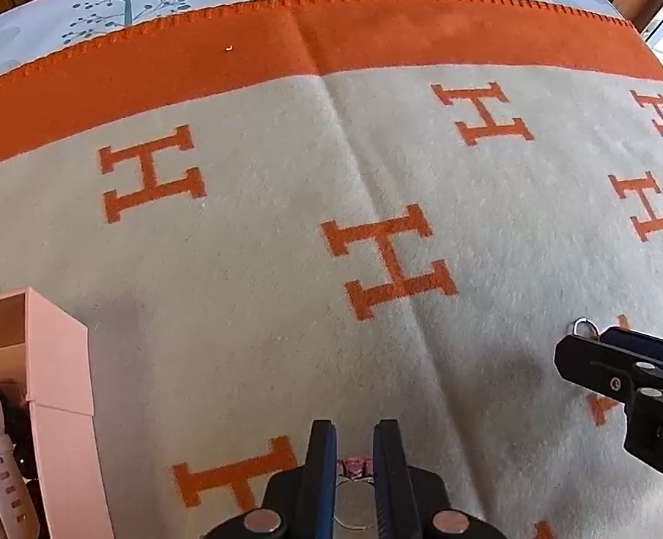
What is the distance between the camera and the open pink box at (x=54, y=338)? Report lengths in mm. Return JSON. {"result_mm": 129}
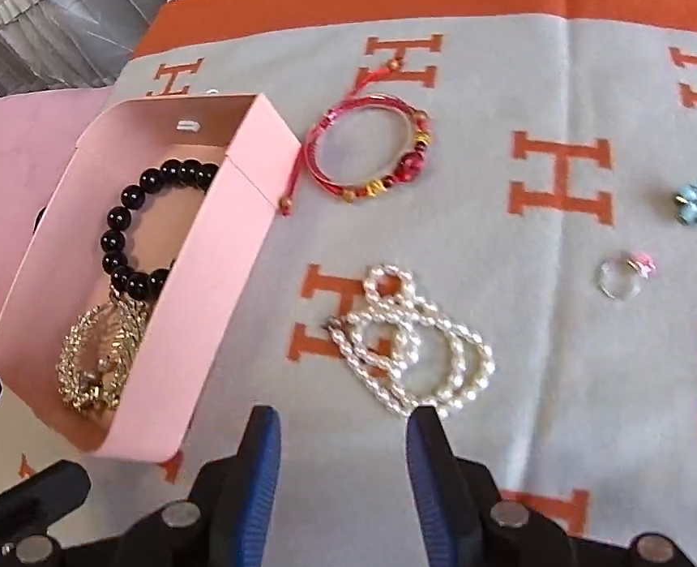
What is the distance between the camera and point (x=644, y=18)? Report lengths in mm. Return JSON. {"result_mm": 210}
